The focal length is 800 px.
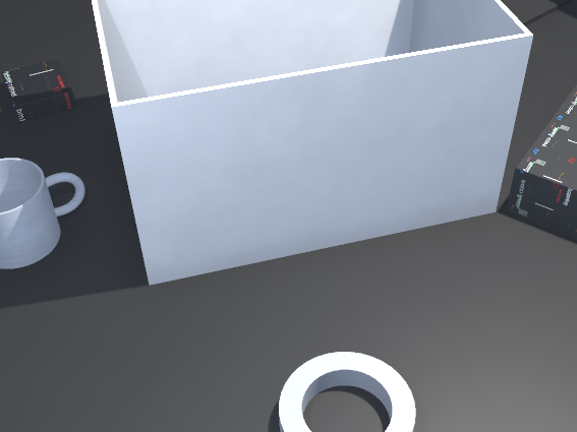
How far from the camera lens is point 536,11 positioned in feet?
3.823

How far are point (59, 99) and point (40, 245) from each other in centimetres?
26.1

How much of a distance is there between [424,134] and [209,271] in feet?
0.841

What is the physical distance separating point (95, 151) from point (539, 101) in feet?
1.841

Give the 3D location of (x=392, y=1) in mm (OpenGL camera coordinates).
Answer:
(125, 258, -962)

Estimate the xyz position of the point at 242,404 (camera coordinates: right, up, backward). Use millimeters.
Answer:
(-40, -166, -706)

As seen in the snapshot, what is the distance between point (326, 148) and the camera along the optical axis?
75.0 cm

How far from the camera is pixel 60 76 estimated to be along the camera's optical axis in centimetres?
104.2

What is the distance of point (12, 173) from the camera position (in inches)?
33.57

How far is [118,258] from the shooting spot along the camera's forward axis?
837mm

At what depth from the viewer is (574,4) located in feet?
3.929

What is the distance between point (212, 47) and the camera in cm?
93.9

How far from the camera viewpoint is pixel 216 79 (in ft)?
3.183

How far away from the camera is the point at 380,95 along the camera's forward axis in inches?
28.49

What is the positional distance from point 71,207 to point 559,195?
51.2 centimetres

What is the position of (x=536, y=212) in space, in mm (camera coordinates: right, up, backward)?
(263, 3, -851)
